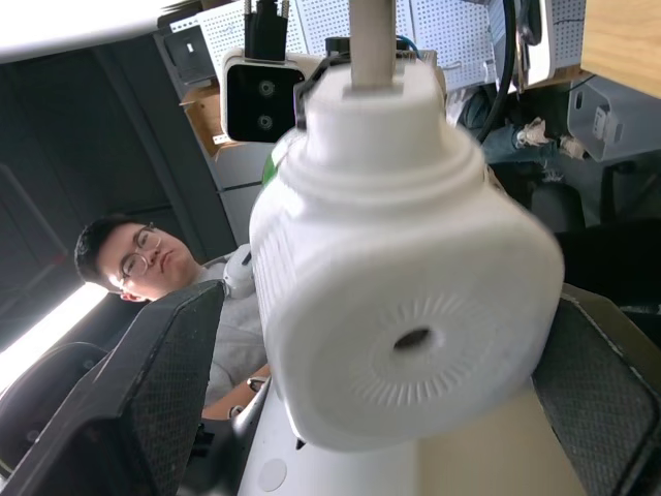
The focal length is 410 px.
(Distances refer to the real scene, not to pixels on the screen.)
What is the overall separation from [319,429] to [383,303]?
0.033 meters

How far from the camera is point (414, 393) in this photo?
8.2 cm

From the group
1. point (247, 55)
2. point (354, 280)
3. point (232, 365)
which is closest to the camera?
point (354, 280)

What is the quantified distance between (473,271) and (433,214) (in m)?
0.012

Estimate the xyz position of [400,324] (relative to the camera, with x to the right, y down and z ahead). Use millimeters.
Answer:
(12, 14, 71)

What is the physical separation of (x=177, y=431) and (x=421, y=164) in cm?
6.4

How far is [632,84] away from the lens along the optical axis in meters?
0.467

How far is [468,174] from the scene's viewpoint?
0.228 feet

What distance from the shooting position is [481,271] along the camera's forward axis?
0.222 ft

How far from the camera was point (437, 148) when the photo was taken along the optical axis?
6.9 cm

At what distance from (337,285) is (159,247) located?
3.256ft

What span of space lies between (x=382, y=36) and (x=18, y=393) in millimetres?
323

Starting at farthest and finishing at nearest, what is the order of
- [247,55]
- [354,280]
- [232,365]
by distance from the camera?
1. [232,365]
2. [247,55]
3. [354,280]

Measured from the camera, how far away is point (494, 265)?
67 mm

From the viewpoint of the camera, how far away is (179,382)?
0.074 metres

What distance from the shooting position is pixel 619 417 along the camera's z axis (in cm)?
6.3

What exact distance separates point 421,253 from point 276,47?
180 mm

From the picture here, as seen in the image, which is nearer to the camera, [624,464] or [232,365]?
[624,464]

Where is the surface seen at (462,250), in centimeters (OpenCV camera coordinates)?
(2.1, 0.0, 6.5)

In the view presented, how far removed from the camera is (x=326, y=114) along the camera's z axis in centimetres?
6.5

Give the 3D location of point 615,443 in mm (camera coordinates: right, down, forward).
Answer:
(46, 32, 64)

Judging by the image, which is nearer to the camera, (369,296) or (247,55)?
(369,296)

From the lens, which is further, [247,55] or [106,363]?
[247,55]
